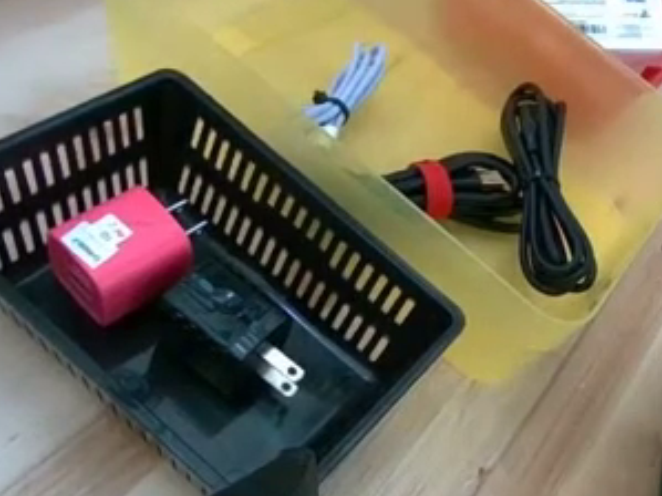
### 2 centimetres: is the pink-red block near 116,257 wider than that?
yes

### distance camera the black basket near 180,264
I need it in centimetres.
around 27.0 centimetres

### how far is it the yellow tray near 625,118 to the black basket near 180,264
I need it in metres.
around 0.254 metres

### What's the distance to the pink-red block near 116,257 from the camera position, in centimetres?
around 25.3 centimetres

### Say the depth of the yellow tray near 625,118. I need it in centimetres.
around 39.2 centimetres

